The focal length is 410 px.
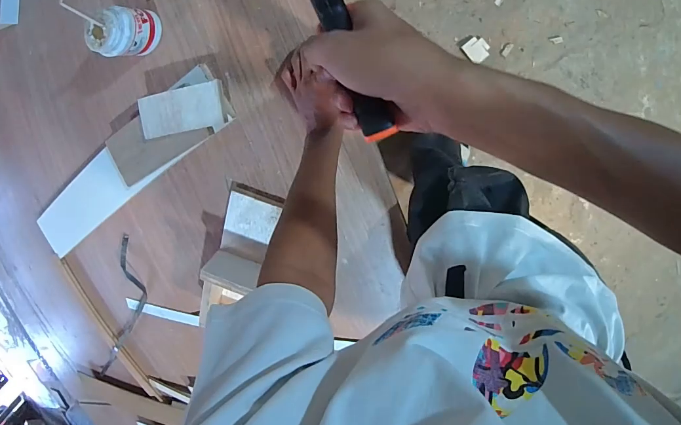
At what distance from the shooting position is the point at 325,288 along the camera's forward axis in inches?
15.45

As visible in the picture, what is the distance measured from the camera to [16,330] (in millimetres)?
2096

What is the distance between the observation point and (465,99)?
0.205m

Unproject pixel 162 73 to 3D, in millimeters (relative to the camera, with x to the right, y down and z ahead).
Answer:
(-312, -231, 619)

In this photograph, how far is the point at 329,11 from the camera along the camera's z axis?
24.9 cm

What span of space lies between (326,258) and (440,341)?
177 mm

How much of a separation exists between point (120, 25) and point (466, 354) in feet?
1.966

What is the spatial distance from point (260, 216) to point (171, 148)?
19.0cm

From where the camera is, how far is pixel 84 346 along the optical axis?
35.38 inches

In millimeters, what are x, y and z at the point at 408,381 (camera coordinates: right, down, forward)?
(41, 108, 238)

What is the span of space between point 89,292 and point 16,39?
24.39 inches

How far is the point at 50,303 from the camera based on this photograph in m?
0.872

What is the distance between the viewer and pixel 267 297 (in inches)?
13.57

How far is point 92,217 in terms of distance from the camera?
2.390 ft

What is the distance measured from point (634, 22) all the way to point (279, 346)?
1579 millimetres

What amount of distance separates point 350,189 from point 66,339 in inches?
36.67

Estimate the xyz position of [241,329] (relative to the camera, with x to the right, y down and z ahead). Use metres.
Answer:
(-0.081, 0.097, 0.315)

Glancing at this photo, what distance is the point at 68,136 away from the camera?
690 millimetres
